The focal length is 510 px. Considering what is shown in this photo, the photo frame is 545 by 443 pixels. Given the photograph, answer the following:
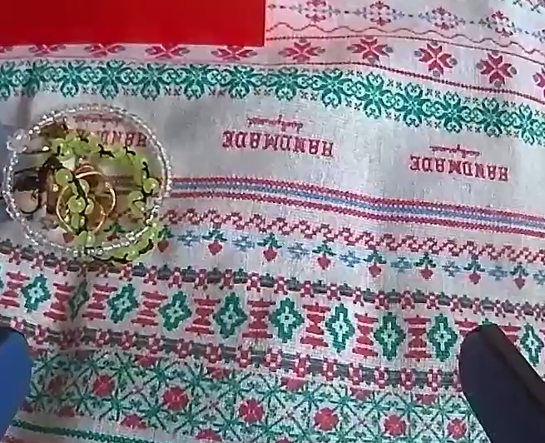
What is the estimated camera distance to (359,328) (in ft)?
0.55

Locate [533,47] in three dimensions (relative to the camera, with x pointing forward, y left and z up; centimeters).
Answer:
(21.3, -12.7, 8.1)

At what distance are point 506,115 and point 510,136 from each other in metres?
0.01

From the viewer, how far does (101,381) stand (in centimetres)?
14.6

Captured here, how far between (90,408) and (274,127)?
0.12 meters

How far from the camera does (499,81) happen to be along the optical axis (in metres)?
0.20

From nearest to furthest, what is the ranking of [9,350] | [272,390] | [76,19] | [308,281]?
[9,350]
[272,390]
[308,281]
[76,19]

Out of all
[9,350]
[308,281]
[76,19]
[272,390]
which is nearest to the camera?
[9,350]

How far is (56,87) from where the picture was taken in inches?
7.68

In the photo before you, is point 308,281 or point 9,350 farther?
point 308,281

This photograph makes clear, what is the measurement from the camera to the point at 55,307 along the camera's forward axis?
170mm

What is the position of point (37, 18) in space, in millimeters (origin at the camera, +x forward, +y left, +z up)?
(196, 104, 88)

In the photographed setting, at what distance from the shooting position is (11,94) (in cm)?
19.9

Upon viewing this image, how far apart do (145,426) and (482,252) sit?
0.13 m

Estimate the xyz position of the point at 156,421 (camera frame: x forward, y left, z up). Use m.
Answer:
(0.142, 0.034, -0.060)

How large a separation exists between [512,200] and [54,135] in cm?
18.5

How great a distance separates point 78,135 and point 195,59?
0.193ft

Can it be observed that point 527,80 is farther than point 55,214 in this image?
Yes

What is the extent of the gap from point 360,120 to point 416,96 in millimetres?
29

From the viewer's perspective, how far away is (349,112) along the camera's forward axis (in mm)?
193

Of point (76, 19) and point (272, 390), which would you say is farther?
point (76, 19)

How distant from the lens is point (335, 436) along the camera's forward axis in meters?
0.14

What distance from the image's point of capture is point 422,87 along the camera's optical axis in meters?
0.20
